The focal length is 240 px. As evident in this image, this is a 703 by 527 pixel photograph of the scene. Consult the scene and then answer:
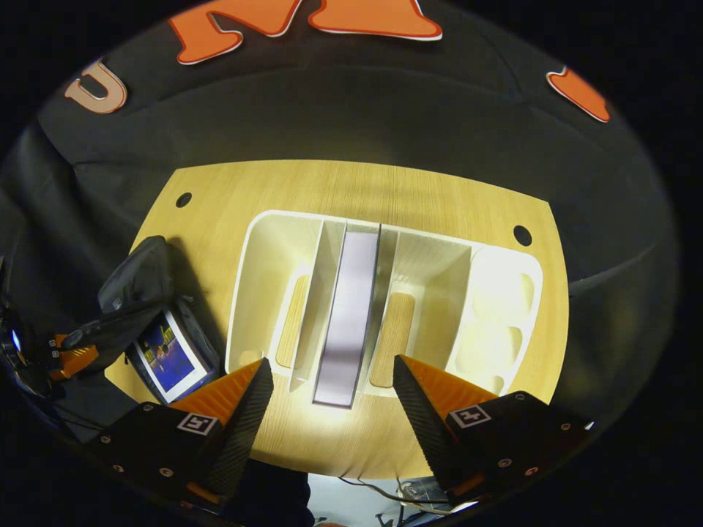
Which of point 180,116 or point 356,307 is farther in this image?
point 180,116

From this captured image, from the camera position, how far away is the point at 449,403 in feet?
0.26

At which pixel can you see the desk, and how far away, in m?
(365, 190), 0.474 m

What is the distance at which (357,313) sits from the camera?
0.17 metres

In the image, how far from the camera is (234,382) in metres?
0.10

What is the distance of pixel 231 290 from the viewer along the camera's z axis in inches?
16.07

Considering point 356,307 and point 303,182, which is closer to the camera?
point 356,307

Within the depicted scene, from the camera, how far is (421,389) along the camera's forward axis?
98 mm

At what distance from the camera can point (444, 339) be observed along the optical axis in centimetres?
24.2

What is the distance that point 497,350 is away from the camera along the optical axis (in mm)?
214

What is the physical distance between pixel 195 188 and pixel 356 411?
713 millimetres

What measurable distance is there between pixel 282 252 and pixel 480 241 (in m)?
0.37

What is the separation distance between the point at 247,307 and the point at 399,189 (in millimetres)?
386

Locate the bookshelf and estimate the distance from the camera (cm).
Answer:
(263, 293), 32.5 cm

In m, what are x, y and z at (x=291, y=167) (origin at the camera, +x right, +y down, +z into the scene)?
(-0.136, -0.263, 0.509)

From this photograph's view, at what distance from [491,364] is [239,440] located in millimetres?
253

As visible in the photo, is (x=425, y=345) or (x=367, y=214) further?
(x=367, y=214)

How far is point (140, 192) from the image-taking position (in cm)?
59.4

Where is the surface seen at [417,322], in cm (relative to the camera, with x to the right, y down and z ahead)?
(11.0, 10.7, 36.3)
